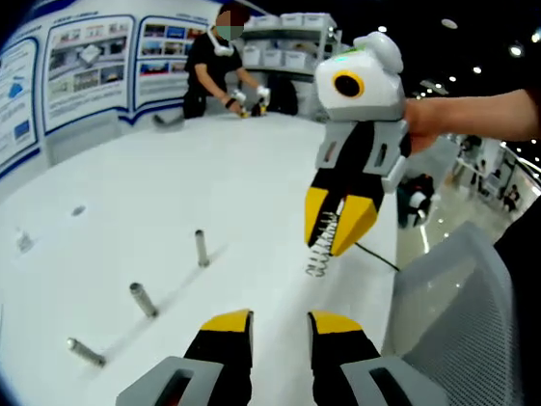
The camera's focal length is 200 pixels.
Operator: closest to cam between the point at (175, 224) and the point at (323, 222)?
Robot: the point at (323, 222)
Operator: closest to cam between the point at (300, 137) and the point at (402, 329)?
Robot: the point at (402, 329)
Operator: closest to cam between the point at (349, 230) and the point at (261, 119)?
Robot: the point at (349, 230)
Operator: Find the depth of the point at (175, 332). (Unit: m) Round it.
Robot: 0.18 metres
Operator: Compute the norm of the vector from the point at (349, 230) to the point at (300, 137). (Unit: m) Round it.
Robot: 0.92 metres
